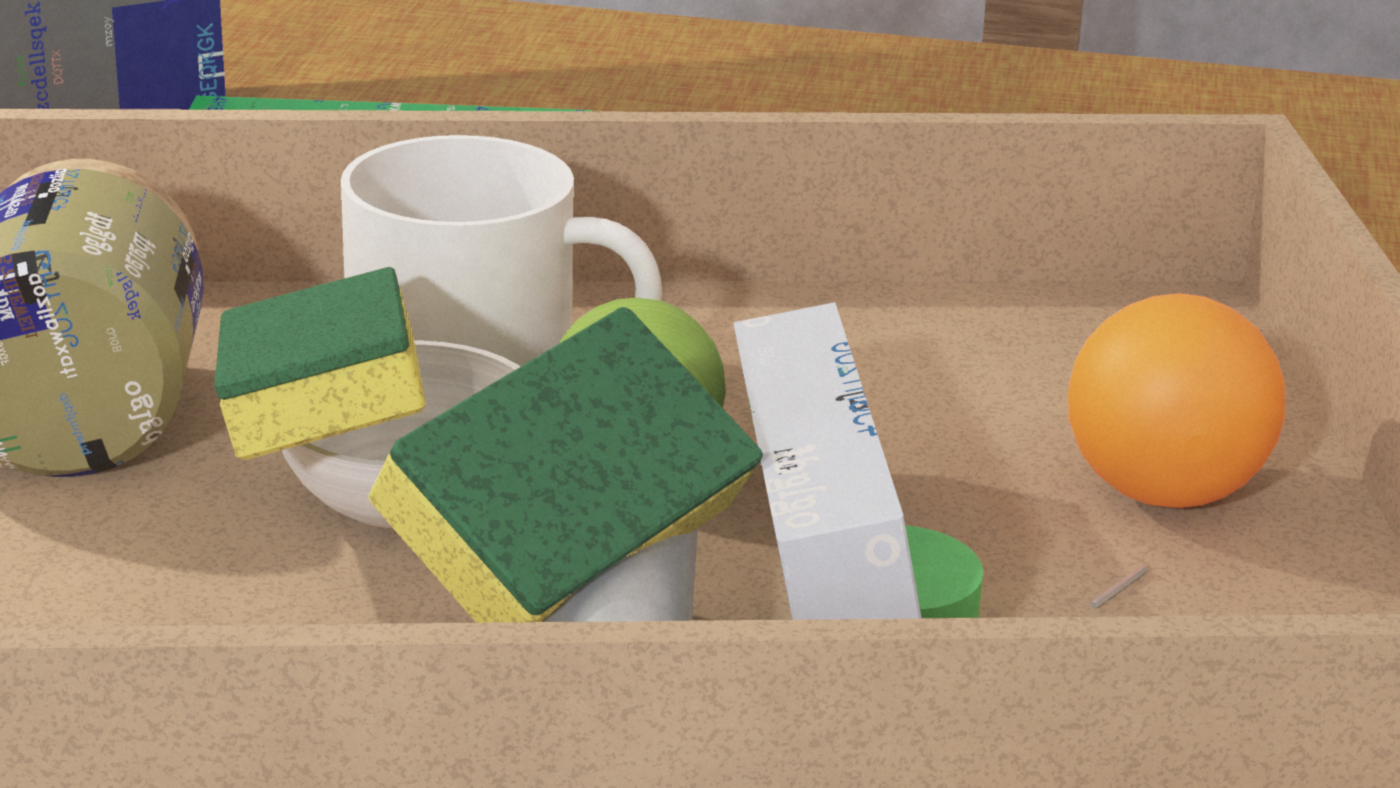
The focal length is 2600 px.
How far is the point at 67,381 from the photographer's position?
0.91 metres

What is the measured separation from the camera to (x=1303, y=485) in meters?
0.95

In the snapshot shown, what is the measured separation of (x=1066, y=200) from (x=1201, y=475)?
0.22 metres

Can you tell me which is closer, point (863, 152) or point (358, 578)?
point (358, 578)

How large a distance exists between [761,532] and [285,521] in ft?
0.55

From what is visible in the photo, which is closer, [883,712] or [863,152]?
[883,712]

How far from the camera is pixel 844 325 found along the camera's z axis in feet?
3.49

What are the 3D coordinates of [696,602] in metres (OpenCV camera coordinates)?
(-0.001, 0.070, 0.871)

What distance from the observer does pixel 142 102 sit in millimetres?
1219

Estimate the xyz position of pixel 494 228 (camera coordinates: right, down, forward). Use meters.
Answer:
(-0.075, -0.060, 0.943)

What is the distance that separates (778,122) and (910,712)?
390 millimetres

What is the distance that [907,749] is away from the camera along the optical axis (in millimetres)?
739

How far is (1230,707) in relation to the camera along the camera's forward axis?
0.74 meters

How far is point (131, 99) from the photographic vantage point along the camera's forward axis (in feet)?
3.99

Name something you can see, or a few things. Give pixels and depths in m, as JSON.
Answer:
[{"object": "mug", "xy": [478, 263], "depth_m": 0.948}, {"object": "sponge", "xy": [563, 471], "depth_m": 0.779}]

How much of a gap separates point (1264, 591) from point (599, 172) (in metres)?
0.34

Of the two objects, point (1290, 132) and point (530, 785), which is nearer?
point (530, 785)

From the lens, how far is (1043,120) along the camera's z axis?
107.6 centimetres
